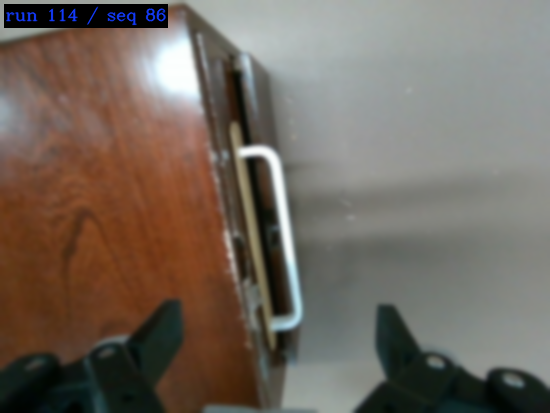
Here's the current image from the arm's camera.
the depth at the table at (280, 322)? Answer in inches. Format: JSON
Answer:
{"estimate_in": 11.7}
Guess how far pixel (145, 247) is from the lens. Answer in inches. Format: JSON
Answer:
{"estimate_in": 9.3}
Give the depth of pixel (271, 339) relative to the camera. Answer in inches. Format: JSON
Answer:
{"estimate_in": 11.8}
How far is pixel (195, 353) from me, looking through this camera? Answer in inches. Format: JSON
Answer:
{"estimate_in": 10.1}
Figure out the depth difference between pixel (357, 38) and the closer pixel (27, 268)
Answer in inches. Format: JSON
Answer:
{"estimate_in": 4.6}
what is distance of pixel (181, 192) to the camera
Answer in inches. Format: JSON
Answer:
{"estimate_in": 8.8}
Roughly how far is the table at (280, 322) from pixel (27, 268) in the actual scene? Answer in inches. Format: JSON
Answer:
{"estimate_in": 8.2}
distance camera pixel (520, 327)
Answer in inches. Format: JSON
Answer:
{"estimate_in": 17.2}
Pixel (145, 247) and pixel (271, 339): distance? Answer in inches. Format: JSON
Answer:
{"estimate_in": 5.5}
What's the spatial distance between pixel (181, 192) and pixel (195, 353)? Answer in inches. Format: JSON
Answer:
{"estimate_in": 5.0}
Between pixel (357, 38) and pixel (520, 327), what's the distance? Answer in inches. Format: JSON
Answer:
{"estimate_in": 16.7}
